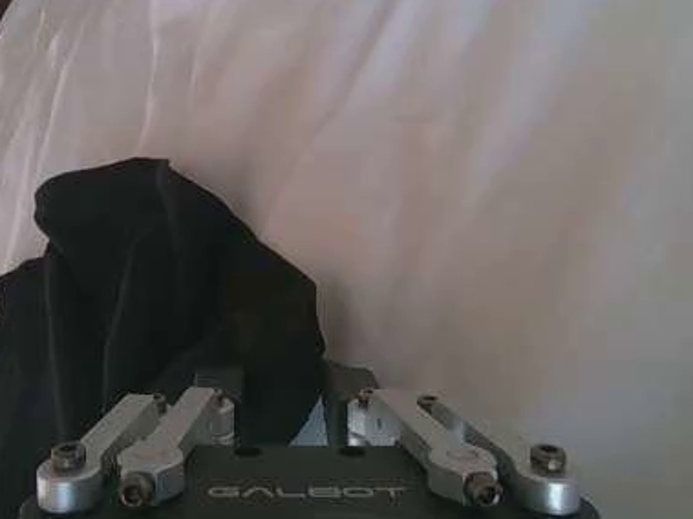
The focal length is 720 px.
closer one (the spot at pixel <522, 159>, the bunched sleeve at <167, 271>) ... the spot at pixel <522, 159>
distant one of the spot at pixel <81, 190>, the spot at pixel <472, 84> ... the spot at pixel <81, 190>
distance from camera to the spot at pixel <64, 218> ... 34.1 centimetres
depth at the spot at pixel <251, 39> ... 33.1 centimetres
viewer distance to the spot at pixel <150, 163> ... 33.6 centimetres
the spot at pixel <637, 479> distance to camera ... 13.4 centimetres
